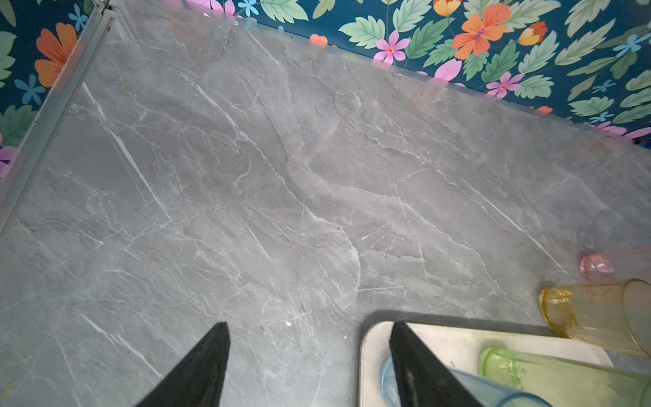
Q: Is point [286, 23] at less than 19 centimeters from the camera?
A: no
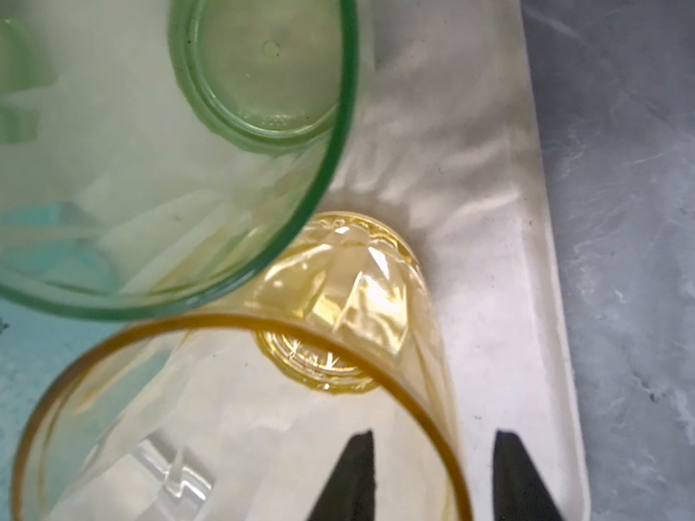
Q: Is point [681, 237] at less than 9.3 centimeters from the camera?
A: no
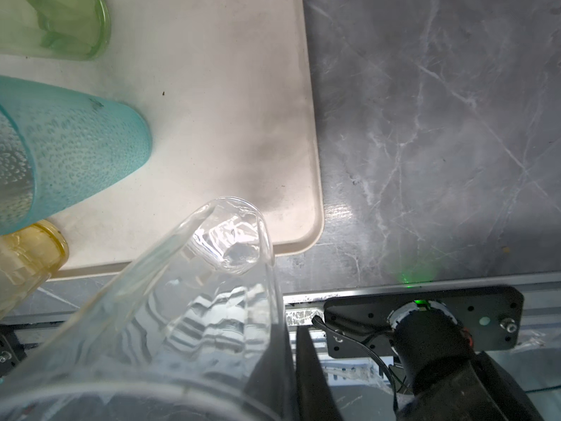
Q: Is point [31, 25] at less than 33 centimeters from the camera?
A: yes
